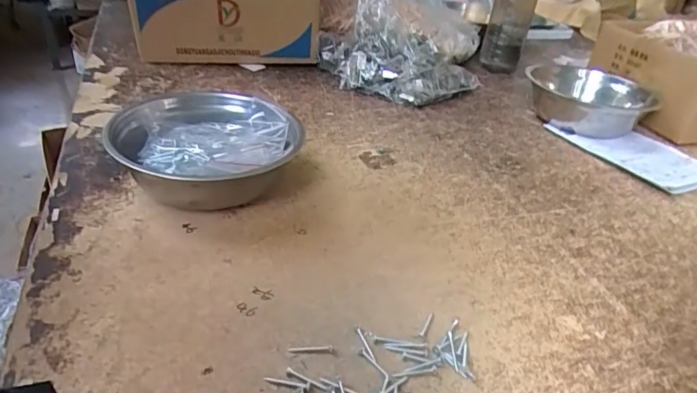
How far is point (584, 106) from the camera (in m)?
0.772
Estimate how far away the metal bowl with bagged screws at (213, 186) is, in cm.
52.4
